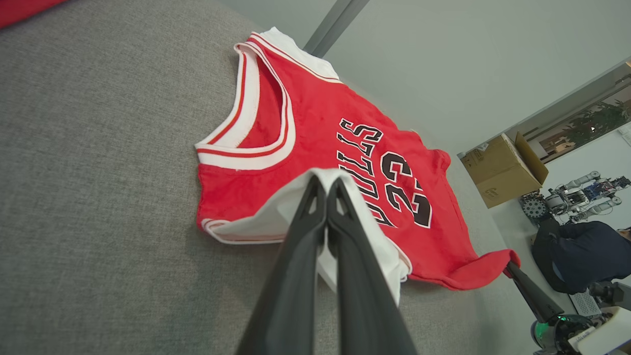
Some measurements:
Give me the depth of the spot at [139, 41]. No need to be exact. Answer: 7 inches.
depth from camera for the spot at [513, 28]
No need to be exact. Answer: 26 inches.
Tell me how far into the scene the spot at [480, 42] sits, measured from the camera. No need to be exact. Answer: 27 inches.
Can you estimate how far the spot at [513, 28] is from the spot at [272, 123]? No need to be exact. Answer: 33 inches.
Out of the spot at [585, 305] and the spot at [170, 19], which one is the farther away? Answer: The spot at [585, 305].
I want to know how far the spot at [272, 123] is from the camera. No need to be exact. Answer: 9 inches.
